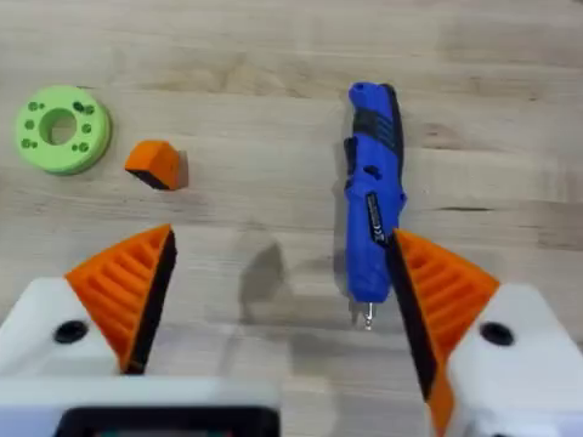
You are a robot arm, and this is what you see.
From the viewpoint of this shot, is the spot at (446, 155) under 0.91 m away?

yes

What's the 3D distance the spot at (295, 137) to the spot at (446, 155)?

about 14.9 cm

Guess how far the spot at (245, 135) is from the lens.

about 44.4 cm

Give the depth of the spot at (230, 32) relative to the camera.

about 45.8 cm

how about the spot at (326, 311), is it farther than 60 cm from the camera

no

